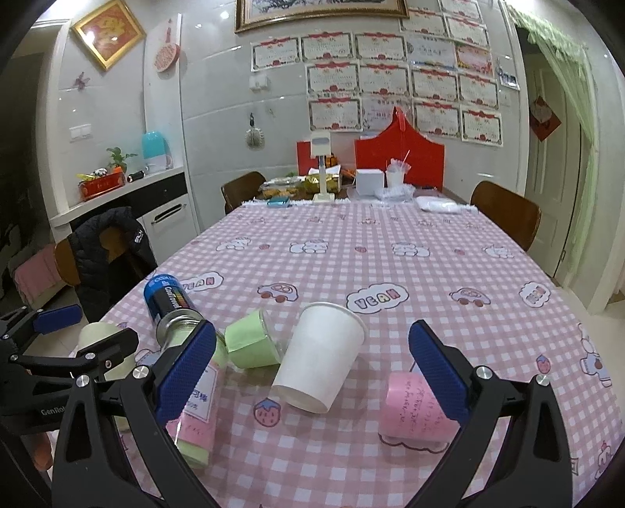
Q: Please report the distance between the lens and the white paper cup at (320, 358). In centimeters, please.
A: Roughly 18.5 centimeters.
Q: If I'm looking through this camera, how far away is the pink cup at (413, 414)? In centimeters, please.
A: Roughly 13.4 centimeters.
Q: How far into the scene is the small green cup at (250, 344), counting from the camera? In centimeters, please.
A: Roughly 21.0 centimeters.
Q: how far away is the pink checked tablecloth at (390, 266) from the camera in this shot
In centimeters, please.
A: Roughly 40.7 centimeters.
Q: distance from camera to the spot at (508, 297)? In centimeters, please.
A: Roughly 29.1 centimeters.
